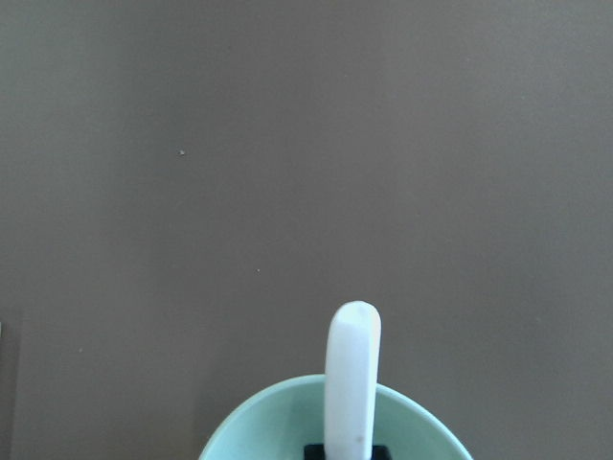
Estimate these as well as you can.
Of the point at (x=151, y=142) and the point at (x=530, y=349), which has the smaller depth?
a) the point at (x=151, y=142)
b) the point at (x=530, y=349)
b) the point at (x=530, y=349)
Of the point at (x=442, y=222) and the point at (x=317, y=447), which has the smaller depth?
a) the point at (x=317, y=447)
b) the point at (x=442, y=222)
a) the point at (x=317, y=447)
What's the distance from my viewpoint to the point at (x=66, y=379)?
a) 28.6 centimetres
b) 14.6 centimetres
a) 28.6 centimetres
The point at (x=379, y=218) is how far from the camera?
a) 53.7 centimetres
b) 25.2 centimetres
c) 36.8 centimetres
b) 25.2 centimetres
Estimate the distance between the camera and the point at (x=151, y=402).
a) 14.2 centimetres
b) 50.9 centimetres
c) 26.9 centimetres
c) 26.9 centimetres
How far apart are the point at (x=151, y=402) and the point at (x=442, y=222) in real space, point to point?
a) 20.2 centimetres
b) 80.8 centimetres
c) 10.1 centimetres
d) 40.4 centimetres
a) 20.2 centimetres
Measure how far the point at (x=317, y=447) and the point at (x=66, y=379) are from each other.
a) 3.6 centimetres
b) 11.4 centimetres
c) 20.4 centimetres
d) 6.4 centimetres
c) 20.4 centimetres
